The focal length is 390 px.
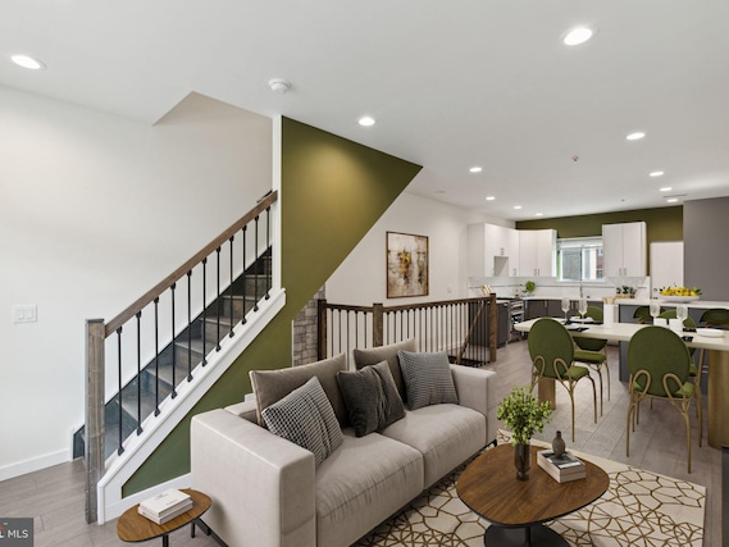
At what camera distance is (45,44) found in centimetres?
225

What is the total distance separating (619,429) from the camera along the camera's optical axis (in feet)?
11.9

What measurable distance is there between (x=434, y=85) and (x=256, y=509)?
280cm

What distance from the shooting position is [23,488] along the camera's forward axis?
2.67 metres

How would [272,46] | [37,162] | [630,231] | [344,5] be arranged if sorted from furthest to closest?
[630,231] > [37,162] > [272,46] > [344,5]

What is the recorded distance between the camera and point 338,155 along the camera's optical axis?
3.81 meters

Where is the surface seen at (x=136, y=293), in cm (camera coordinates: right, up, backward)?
(-204, -18, -344)

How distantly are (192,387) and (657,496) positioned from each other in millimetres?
3163

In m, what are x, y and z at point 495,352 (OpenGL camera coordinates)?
(2.08, -1.27, -6.30)

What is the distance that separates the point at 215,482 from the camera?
2.01m

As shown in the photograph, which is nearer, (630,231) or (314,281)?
(314,281)

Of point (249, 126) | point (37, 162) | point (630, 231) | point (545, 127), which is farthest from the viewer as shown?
point (630, 231)

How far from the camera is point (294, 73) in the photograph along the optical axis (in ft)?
8.57

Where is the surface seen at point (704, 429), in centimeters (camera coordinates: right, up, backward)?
(310, -143, -365)

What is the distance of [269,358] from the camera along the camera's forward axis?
320 centimetres

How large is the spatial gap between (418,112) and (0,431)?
3.99 metres

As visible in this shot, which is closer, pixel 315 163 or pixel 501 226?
pixel 315 163

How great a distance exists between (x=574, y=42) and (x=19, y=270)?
160 inches

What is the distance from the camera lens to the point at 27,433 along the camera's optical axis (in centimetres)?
288

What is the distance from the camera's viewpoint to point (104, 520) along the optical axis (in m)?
2.31

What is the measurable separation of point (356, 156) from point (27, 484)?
3783 mm

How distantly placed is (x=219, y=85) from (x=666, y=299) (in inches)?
239
